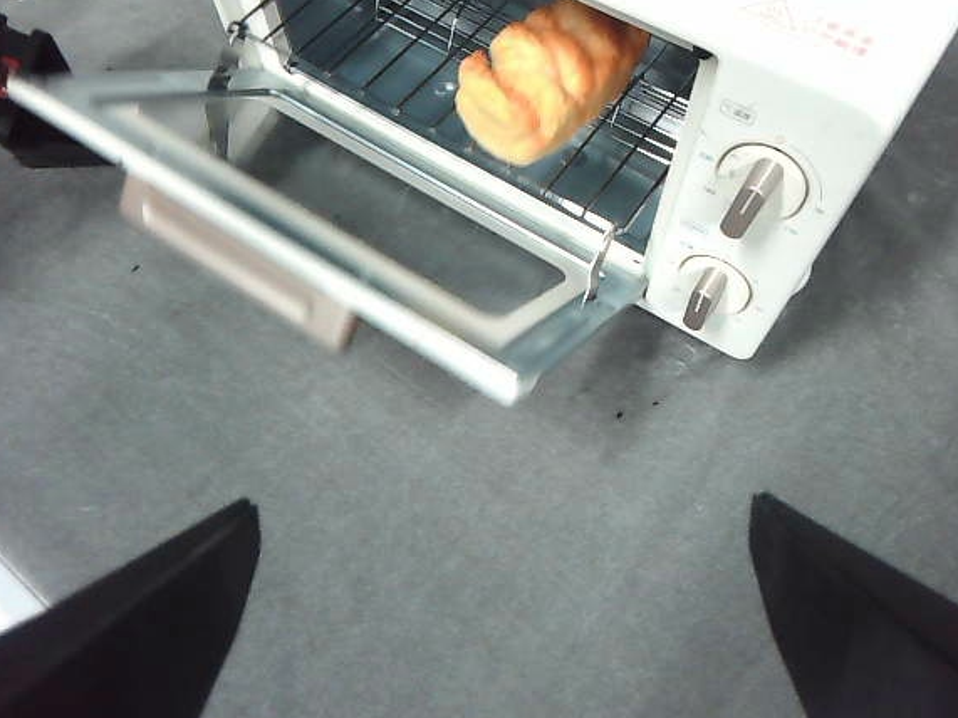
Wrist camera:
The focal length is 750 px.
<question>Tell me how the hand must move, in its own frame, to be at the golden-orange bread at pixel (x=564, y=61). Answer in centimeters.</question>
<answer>2.8 centimeters right / 6.5 centimeters up / 27.6 centimeters forward</answer>
